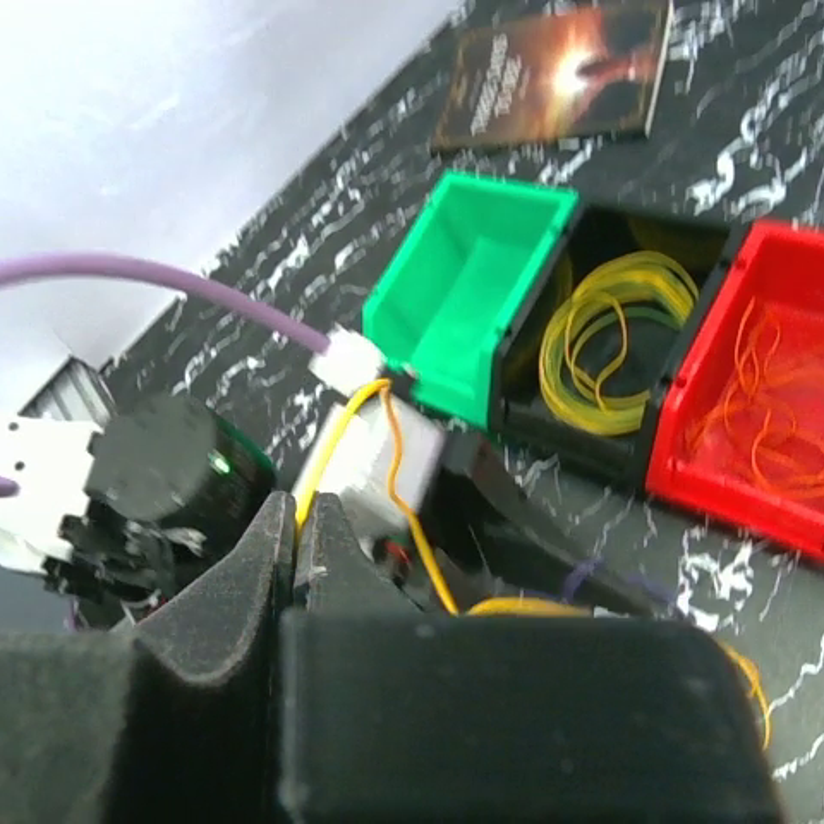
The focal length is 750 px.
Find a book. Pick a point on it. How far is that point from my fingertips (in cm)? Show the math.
Where the fingertips would meet: at (301, 508), depth ≈ 14.9 cm
Book: at (560, 72), depth ≈ 70.0 cm
Forward = object depth - fingertip depth = 70.0 - 14.9 = 55.1 cm
Right of the fingertips ≈ 21.5 cm
Down from the fingertips ≈ -34.6 cm
Straight-line distance = √(forward² + right² + down²) = √(55.1² + 21.5² + (-34.6)²) = 68.5 cm
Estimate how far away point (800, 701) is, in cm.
42.2
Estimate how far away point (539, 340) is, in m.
0.550
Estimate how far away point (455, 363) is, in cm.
62.5
